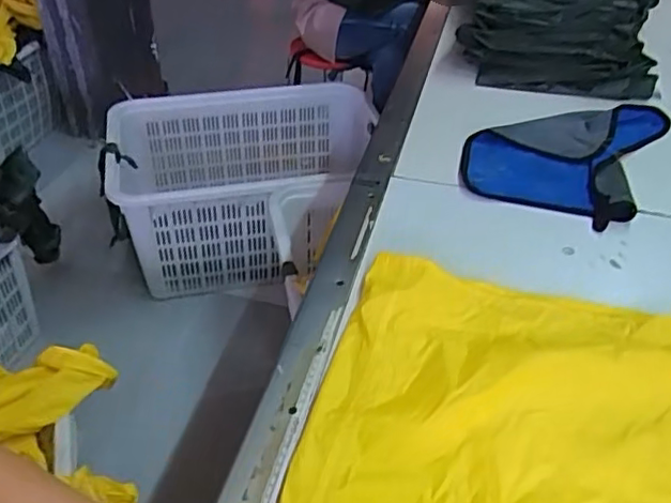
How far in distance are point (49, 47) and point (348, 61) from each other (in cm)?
110.9

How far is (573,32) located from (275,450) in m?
1.032

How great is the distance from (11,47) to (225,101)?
2.620 feet

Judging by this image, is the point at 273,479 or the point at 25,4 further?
the point at 25,4

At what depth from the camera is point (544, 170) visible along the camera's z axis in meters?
0.965

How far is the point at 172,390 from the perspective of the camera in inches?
87.36

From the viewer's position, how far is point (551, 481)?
1.809 ft

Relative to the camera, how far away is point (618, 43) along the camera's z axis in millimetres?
1195

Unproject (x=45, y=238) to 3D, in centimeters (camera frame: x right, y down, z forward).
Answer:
(-77.2, -3.5, 171.9)

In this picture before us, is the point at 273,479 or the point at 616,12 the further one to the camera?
the point at 616,12

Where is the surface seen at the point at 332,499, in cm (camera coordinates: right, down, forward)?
(-0.3, 20.0, 52.6)

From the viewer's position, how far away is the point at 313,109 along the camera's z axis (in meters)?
2.350

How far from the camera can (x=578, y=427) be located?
0.598 meters

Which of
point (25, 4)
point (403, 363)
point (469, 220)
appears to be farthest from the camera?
point (25, 4)

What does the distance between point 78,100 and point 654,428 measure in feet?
7.650

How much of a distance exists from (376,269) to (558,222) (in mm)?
297

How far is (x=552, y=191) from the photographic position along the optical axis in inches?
36.02

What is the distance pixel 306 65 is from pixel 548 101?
156.8 centimetres

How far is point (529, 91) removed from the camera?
1.216 metres

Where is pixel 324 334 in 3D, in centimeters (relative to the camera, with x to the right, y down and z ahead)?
(-1.1, 8.7, 68.2)

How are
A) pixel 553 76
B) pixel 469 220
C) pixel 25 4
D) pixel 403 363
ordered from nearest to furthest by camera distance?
pixel 403 363 → pixel 469 220 → pixel 553 76 → pixel 25 4

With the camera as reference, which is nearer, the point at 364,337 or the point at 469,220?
the point at 364,337

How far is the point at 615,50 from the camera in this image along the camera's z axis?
1.192 m
